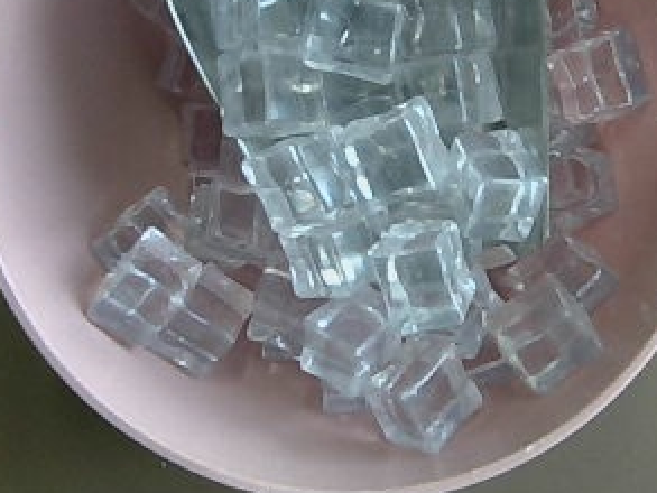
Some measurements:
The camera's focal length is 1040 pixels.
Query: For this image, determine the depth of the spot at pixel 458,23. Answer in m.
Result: The spot at pixel 458,23 sits about 0.276 metres away.
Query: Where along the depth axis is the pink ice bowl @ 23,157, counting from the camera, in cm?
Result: Roughly 29.4 centimetres from the viewpoint.
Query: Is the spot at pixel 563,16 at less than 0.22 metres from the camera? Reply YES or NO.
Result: NO
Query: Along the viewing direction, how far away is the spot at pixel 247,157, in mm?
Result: It's 285 millimetres away.
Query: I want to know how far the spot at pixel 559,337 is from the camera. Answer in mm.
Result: Around 293 millimetres.
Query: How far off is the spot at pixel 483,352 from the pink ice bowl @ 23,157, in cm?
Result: ~14.0 centimetres
